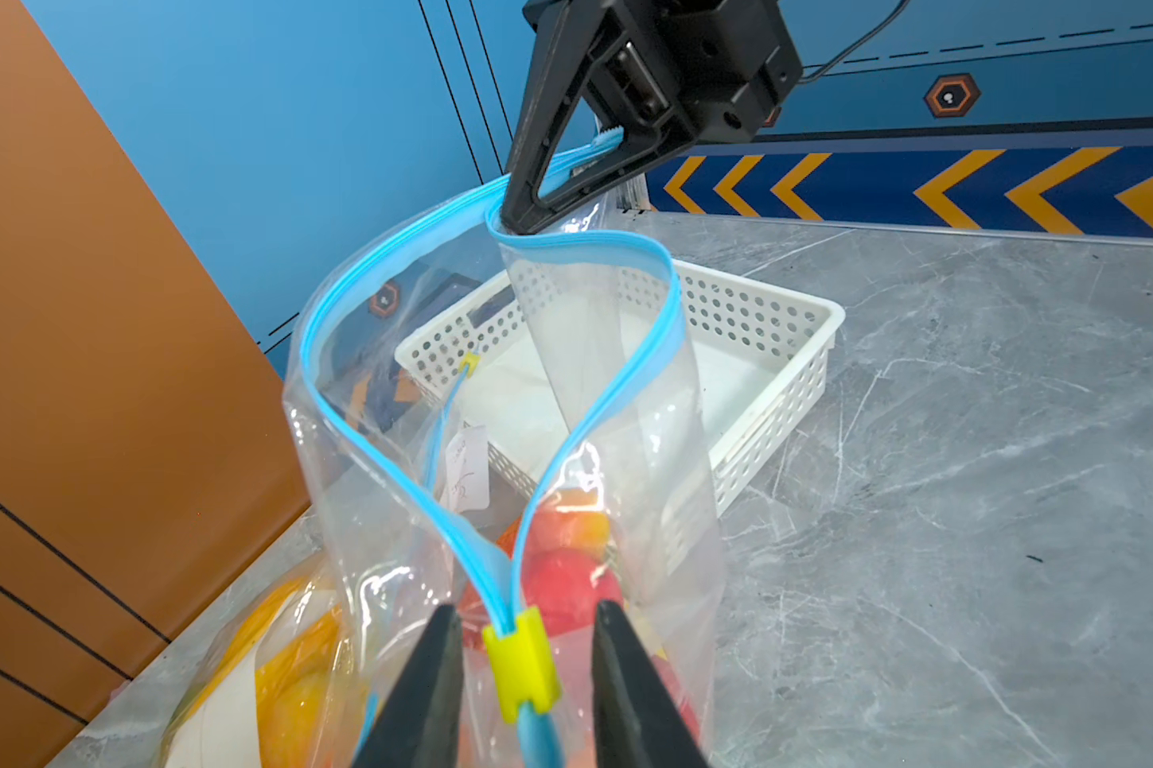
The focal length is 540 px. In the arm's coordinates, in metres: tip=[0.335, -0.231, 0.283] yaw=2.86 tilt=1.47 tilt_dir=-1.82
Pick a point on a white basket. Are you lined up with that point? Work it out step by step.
White basket: pixel (761, 331)
Where the gripper would land if lowered straight down: (531, 629)
Offset right in the image ≈ 0.150 m
Offset up in the image ≈ 0.347 m
Image right, in the arm's axes = (cos(yaw), sin(yaw)) = (cos(2.86), sin(2.86)) = (-0.961, 0.278)
Image up, in the arm's axes = (-sin(yaw), cos(yaw)) = (-0.278, -0.961)
Move = offset right × image right + offset up × image up = 0.150 × (-0.961, 0.278) + 0.347 × (-0.278, -0.961) = (-0.241, -0.292) m
Goal = tip + move = (0.335, -0.231) + (-0.241, -0.292) = (0.094, -0.523) m
Distance to move = √((-0.241)² + (-0.292)²) = 0.379 m
Lined up (within 0.02 m)? 0.379 ≥ 0.02, so no
